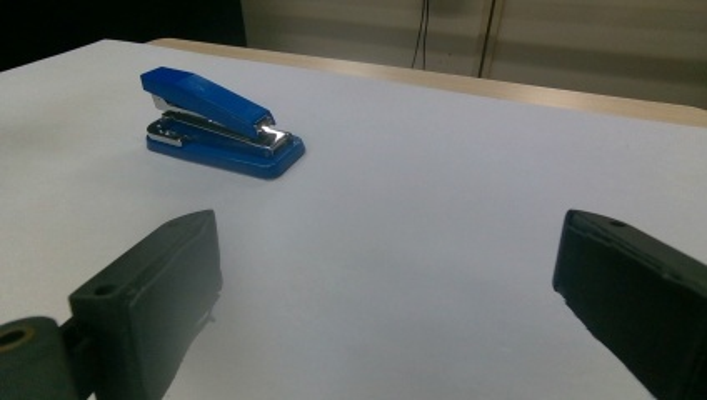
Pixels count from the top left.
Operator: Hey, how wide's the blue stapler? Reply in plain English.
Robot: To fit around the blue stapler, the fingers should spread 5.7 cm.
